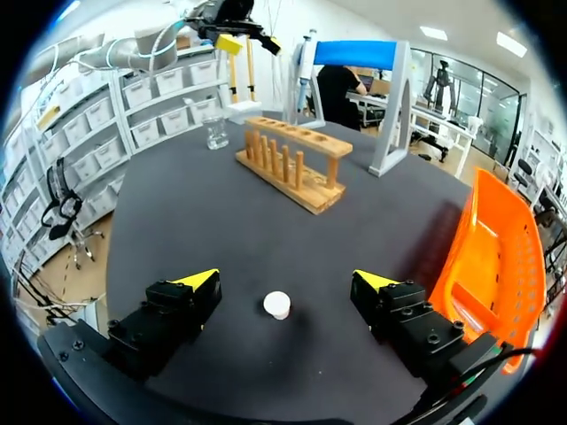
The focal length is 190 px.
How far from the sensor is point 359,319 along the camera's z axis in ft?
0.465

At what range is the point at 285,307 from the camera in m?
0.135

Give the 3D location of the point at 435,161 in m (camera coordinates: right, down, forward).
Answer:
(2.223, -0.674, 2.096)

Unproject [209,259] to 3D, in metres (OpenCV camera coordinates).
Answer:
(-0.093, 0.064, 0.203)

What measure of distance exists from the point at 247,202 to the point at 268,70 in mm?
2694

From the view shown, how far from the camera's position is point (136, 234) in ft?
0.764

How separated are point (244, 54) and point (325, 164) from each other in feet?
8.086

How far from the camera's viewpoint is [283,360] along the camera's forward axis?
0.118 metres

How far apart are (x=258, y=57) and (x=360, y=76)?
1.378m

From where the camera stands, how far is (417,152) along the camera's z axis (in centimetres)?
230.6

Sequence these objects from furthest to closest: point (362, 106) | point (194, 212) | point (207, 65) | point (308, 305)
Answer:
point (362, 106) → point (207, 65) → point (194, 212) → point (308, 305)

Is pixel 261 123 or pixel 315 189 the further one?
pixel 261 123

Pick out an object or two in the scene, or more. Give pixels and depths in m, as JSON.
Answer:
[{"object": "small white stopper", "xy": [277, 305], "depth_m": 0.137}, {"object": "pipette", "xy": [305, 55], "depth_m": 0.327}]

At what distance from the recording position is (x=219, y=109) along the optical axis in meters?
2.011

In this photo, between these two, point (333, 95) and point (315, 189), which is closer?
point (315, 189)

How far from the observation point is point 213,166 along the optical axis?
1.252 ft

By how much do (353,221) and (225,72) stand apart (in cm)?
219.6

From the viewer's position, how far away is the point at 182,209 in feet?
0.906
